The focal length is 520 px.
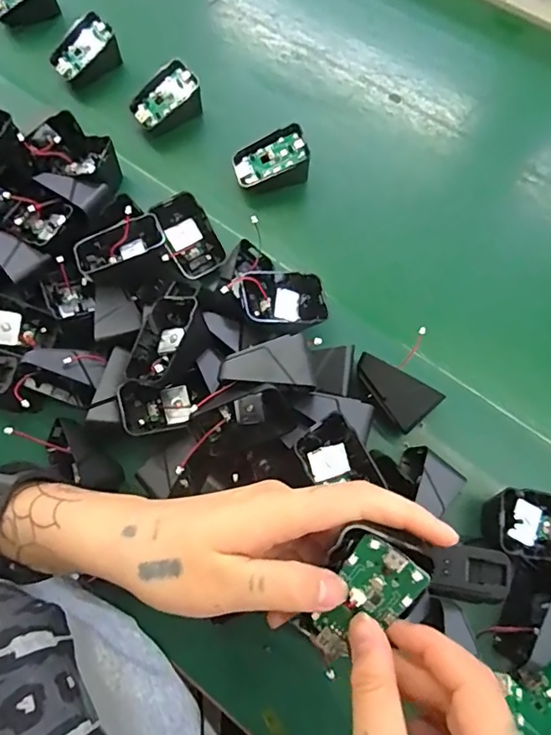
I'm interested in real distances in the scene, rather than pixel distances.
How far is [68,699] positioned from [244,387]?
19.1cm

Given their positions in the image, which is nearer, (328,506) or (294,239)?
(328,506)

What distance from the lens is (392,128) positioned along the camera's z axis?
1.710ft

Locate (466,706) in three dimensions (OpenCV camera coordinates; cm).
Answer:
(7.2, 12.7, 19.5)

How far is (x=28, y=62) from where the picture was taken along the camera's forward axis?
566mm

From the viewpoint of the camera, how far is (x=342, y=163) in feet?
1.673

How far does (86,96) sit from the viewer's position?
55.2 cm

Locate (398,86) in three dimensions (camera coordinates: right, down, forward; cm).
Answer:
(12.8, -29.3, 54.2)

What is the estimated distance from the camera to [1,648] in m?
0.229

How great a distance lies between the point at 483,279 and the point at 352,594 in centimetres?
39.0

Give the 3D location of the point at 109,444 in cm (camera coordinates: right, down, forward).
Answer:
(-12.4, 5.8, 39.3)

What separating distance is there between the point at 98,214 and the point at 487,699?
433 millimetres

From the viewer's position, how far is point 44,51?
0.558 m

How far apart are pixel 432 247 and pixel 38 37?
477 mm

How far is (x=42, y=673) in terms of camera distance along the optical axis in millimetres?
240

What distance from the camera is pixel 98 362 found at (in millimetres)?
411

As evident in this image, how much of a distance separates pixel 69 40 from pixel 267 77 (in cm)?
20.3

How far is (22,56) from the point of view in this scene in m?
0.570

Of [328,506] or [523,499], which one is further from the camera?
[523,499]

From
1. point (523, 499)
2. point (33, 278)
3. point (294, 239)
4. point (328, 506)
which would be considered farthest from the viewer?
point (294, 239)

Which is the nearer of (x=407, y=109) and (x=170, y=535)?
(x=170, y=535)

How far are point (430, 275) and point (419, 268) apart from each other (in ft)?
0.045

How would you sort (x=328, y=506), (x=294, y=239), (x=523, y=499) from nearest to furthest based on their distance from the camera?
(x=328, y=506), (x=523, y=499), (x=294, y=239)
